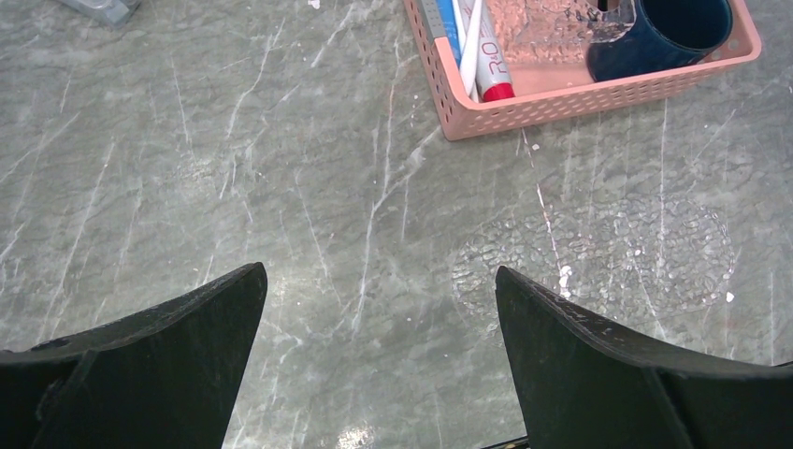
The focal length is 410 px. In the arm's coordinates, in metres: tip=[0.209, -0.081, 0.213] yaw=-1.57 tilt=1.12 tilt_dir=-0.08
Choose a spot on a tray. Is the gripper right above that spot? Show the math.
Tray: at (569, 95)
Spot straight below the gripper: (350, 300)
Error right in the image ~ 0.166 m
Error up in the image ~ 0.163 m
Image right, in the arm's axes = (cos(yaw), sin(yaw)) = (cos(-1.57), sin(-1.57)) = (0.001, -1.000)
Image up, in the arm's axes = (-sin(yaw), cos(yaw)) = (1.000, 0.001)
Move = error right * image right + error up * image up = 0.166 * (0.001, -1.000) + 0.163 * (1.000, 0.001) = (0.163, -0.166) m
New position = tip + move = (0.209, -0.081) + (0.163, -0.166) = (0.372, -0.247) m
Length of the move = sqrt(0.163**2 + (-0.166)**2) = 0.233 m
Lined up (within 0.02 m)? 0.233 >= 0.02, so no
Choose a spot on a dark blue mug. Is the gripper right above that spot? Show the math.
Dark blue mug: at (681, 28)
Spot straight below the gripper: (350, 300)
Error right in the image ~ 0.308 m
Error up in the image ~ 0.264 m
Image right, in the arm's axes = (cos(yaw), sin(yaw)) = (cos(-1.57), sin(-1.57)) = (0.001, -1.000)
Image up, in the arm's axes = (-sin(yaw), cos(yaw)) = (1.000, 0.001)
Move = error right * image right + error up * image up = 0.308 * (0.001, -1.000) + 0.264 * (1.000, 0.001) = (0.264, -0.308) m
New position = tip + move = (0.209, -0.081) + (0.264, -0.308) = (0.473, -0.389) m
Length of the move = sqrt(0.264**2 + (-0.308)**2) = 0.406 m
Lined up (within 0.02 m)? 0.406 >= 0.02, so no
